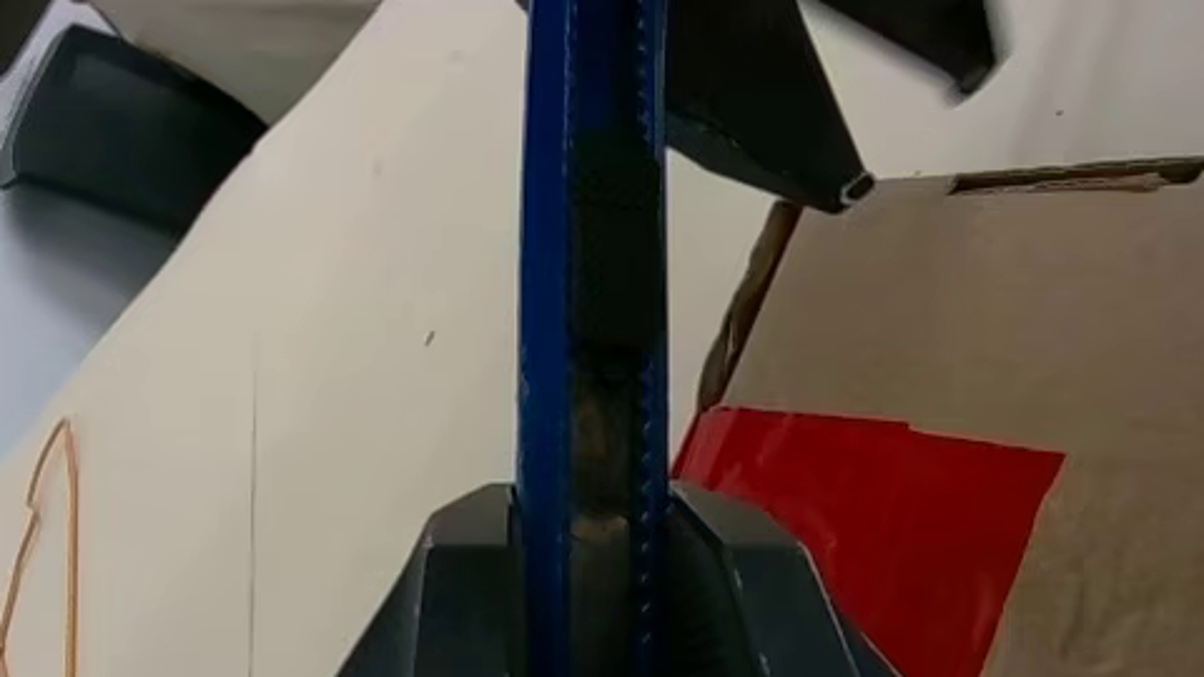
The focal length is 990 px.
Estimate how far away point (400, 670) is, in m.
0.069
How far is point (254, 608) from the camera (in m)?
0.391
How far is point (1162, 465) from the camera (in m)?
0.125
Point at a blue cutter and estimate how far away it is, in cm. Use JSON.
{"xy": [588, 354], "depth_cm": 8.9}
